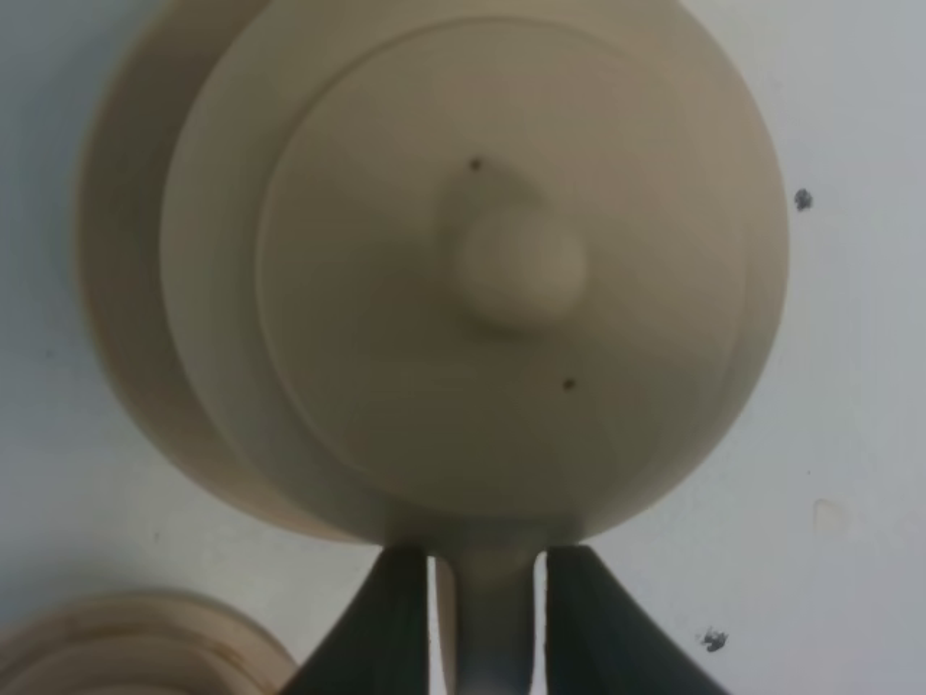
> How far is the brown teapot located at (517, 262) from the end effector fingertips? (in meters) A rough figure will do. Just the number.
0.04
